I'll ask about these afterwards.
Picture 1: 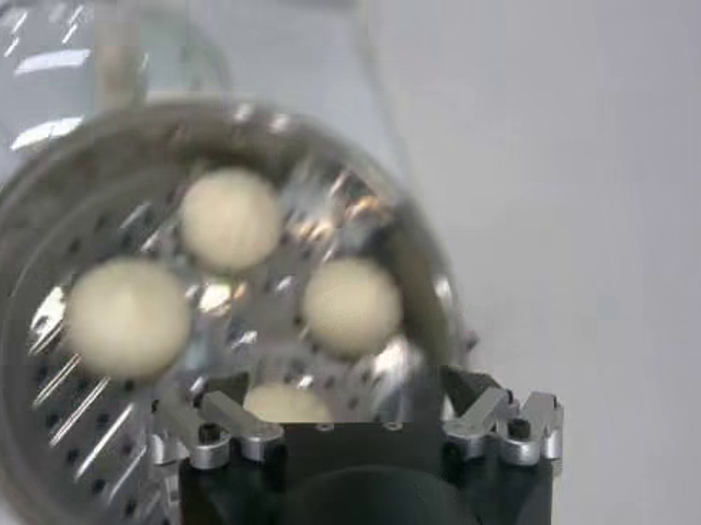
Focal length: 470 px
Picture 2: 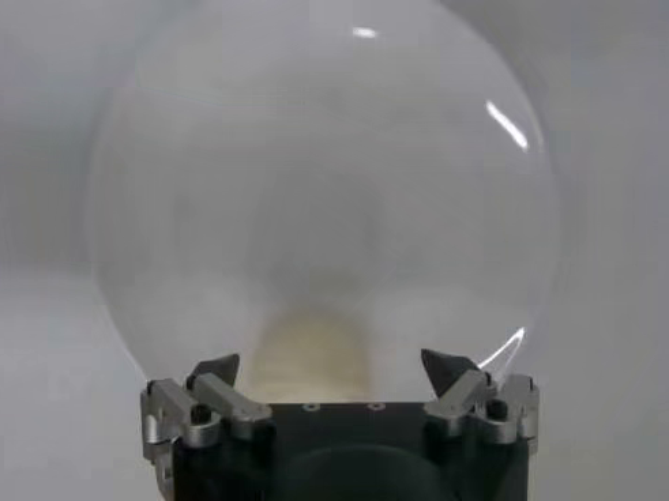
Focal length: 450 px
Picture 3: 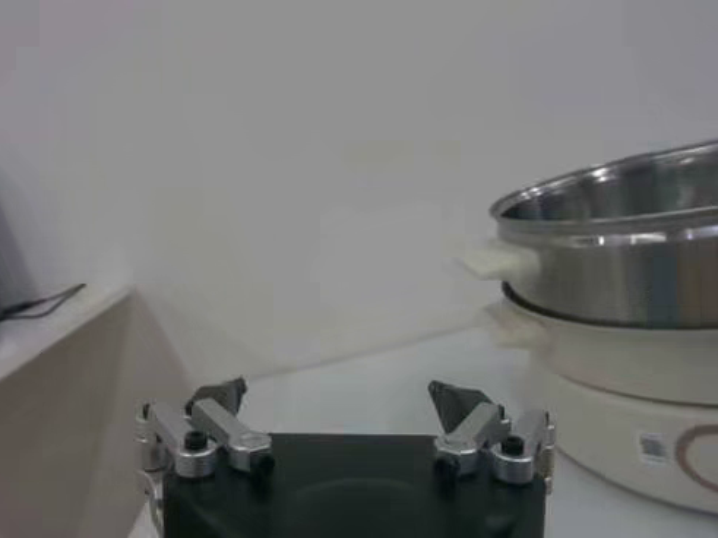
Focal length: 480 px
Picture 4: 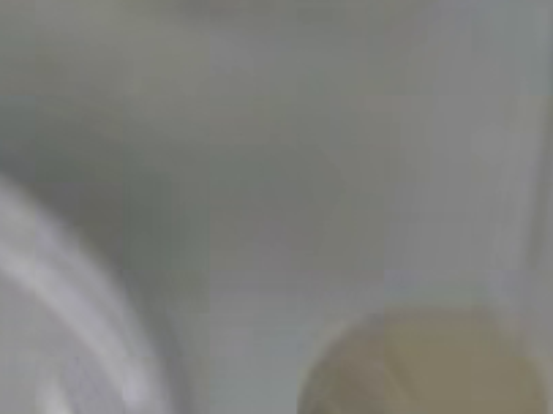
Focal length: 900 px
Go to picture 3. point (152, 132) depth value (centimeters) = 69.3
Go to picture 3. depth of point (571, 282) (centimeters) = 35.1
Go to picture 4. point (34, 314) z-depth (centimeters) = 40.9
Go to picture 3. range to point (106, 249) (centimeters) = 73.1
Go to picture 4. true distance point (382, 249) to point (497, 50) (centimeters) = 14.1
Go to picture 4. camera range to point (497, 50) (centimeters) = 52.6
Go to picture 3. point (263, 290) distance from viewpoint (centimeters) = 74.6
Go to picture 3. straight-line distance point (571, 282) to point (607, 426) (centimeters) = 12.0
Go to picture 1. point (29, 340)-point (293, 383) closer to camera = point (29, 340)
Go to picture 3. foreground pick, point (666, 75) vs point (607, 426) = point (607, 426)
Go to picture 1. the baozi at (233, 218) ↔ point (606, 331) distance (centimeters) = 56.7
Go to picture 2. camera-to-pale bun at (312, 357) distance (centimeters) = 31.0
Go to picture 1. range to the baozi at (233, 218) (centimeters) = 32.3
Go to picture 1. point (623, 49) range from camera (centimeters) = 69.6
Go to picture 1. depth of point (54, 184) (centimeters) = 27.8
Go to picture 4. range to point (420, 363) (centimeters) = 23.4
